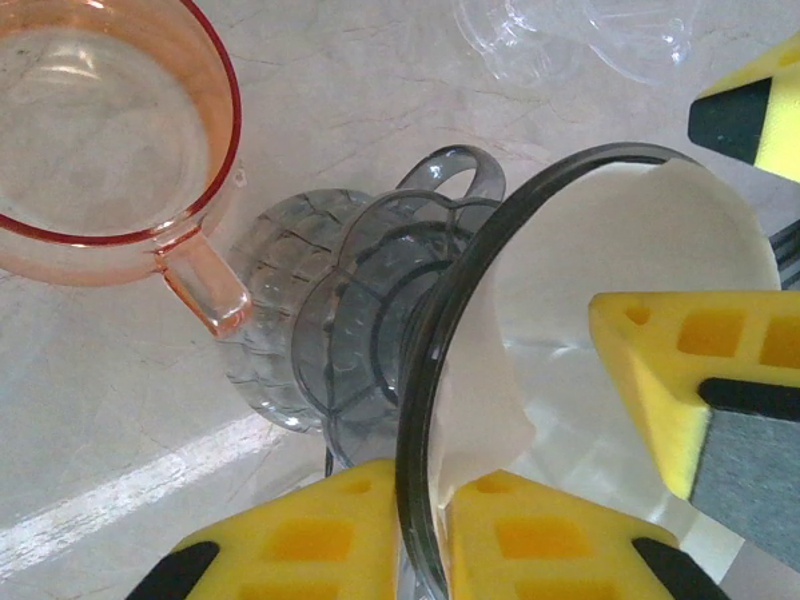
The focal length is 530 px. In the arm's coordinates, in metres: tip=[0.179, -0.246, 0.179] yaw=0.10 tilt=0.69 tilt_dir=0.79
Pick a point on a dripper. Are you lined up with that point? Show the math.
Dripper: pixel (354, 326)
Going straight down, the gripper lands at: (221, 358)
Offset right in the picture ≈ 0.017 m
Offset up in the picture ≈ 0.021 m
Picture right, in the arm's axes = (cos(yaw), sin(yaw)) = (cos(0.10), sin(0.10)) = (0.995, 0.100)
Picture up, in the arm's axes = (-sin(yaw), cos(yaw)) = (-0.100, 0.995)
Move = offset right · picture right + offset up · picture up = 0.017 · (0.995, 0.100) + 0.021 · (-0.100, 0.995) = (0.015, 0.023) m
Goal = tip + move = (0.179, -0.246) + (0.015, 0.023) = (0.194, -0.223) m
Distance to move = √(0.015² + 0.023²) = 0.027 m
Lined up (within 0.02 m)? 0.027 ≥ 0.02, so no
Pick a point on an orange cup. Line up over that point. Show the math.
Orange cup: pixel (94, 112)
Going straight down, the gripper lands at: (221, 358)
Offset right in the picture ≈ -0.046 m
Offset up in the picture ≈ 0.099 m
Picture right, in the arm's axes = (cos(yaw), sin(yaw)) = (cos(0.10), sin(0.10)) = (0.995, 0.100)
Picture up, in the arm's axes = (-sin(yaw), cos(yaw)) = (-0.100, 0.995)
Move = offset right · picture right + offset up · picture up = -0.046 · (0.995, 0.100) + 0.099 · (-0.100, 0.995) = (-0.056, 0.094) m
Goal = tip + move = (0.179, -0.246) + (-0.056, 0.094) = (0.123, -0.152) m
Distance to move = √((-0.056)² + 0.094²) = 0.109 m
Already lined up (within 0.02 m)? 0.109 ≥ 0.02, so no
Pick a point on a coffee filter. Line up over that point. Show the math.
Coffee filter: pixel (628, 259)
Going straight down, the gripper lands at: (221, 358)
Offset right in the picture ≈ 0.058 m
Offset up in the picture ≈ 0.040 m
Picture right, in the arm's axes = (cos(yaw), sin(yaw)) = (cos(0.10), sin(0.10)) = (0.995, 0.100)
Picture up, in the arm's axes = (-sin(yaw), cos(yaw)) = (-0.100, 0.995)
Move = offset right · picture right + offset up · picture up = 0.058 · (0.995, 0.100) + 0.040 · (-0.100, 0.995) = (0.054, 0.046) m
Goal = tip + move = (0.179, -0.246) + (0.054, 0.046) = (0.233, -0.200) m
Distance to move = √(0.054² + 0.046²) = 0.071 m
Already lined up (within 0.02 m)? 0.071 ≥ 0.02, so no
